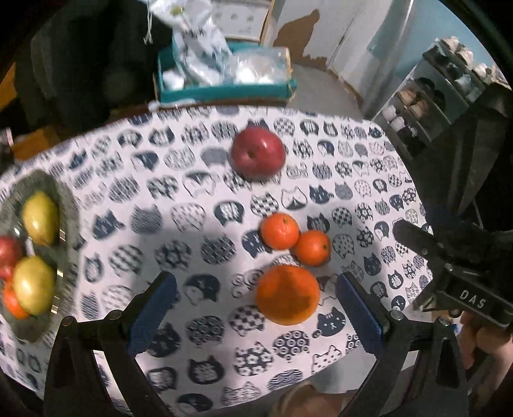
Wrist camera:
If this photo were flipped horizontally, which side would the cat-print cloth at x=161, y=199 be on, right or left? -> right
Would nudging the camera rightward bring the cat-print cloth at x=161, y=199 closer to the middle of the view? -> no
